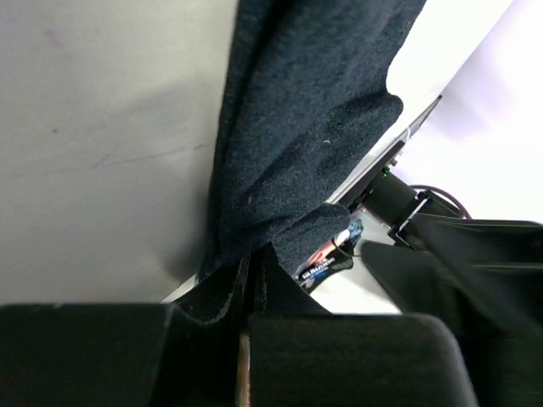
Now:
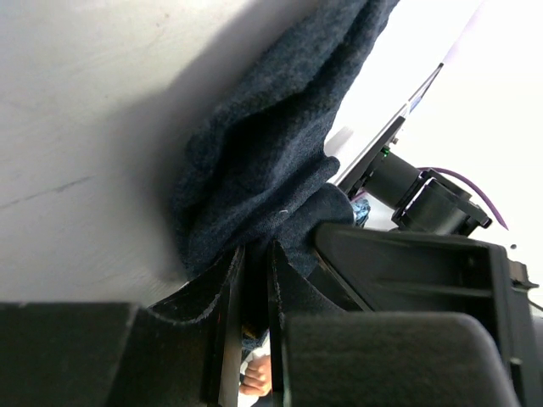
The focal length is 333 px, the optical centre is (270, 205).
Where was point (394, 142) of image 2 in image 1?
[394, 163]
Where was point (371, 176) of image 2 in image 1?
[370, 193]
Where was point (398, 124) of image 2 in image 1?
[398, 147]
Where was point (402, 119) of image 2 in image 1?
[402, 143]
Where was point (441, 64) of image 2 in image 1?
[440, 96]
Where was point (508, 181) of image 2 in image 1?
[496, 210]
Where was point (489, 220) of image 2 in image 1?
hidden
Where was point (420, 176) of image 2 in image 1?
[416, 197]
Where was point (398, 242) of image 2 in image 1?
moved
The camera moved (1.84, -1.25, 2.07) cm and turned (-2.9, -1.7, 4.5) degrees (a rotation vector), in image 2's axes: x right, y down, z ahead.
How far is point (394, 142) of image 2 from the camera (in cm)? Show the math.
Match in image 1: (394, 163)
Lens distortion: small
With the camera's turn undone = (394, 163) rotated by (2.9, 1.7, -4.5) degrees = (402, 135)
Disparity in x = 402 - 394 = 8 px, too small to triangulate
Estimated depth: about 51.2 cm
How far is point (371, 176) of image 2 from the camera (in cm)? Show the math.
Match in image 1: (370, 193)
Lens distortion: small
With the camera's turn undone = (370, 193) rotated by (2.9, 1.7, -4.5) degrees = (379, 168)
Disparity in x = 379 - 371 = 8 px, too small to triangulate
Estimated depth: about 43.3 cm
